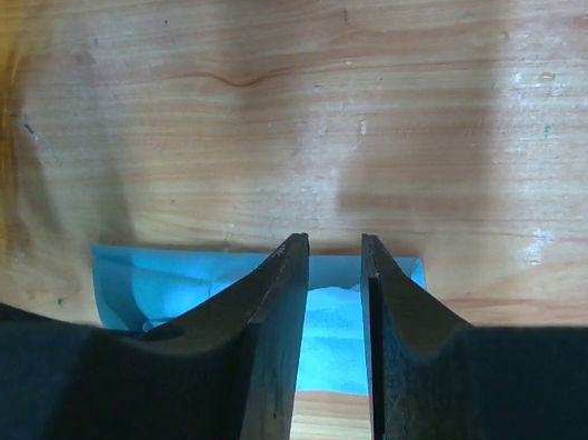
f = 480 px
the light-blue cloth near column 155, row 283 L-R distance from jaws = Left 0.074 metres
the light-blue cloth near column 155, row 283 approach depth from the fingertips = 0.012 metres
